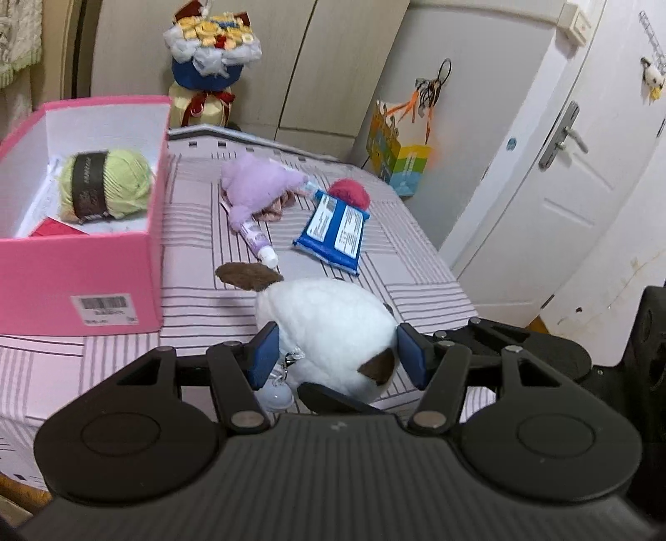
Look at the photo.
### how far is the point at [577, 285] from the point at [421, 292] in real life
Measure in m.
1.378 meters

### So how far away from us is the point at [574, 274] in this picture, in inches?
48.5 inches

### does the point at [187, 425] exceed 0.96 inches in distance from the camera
yep

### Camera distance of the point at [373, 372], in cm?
14.6 centimeters

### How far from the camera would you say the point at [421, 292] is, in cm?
39.6 centimeters

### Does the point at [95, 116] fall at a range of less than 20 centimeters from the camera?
nope

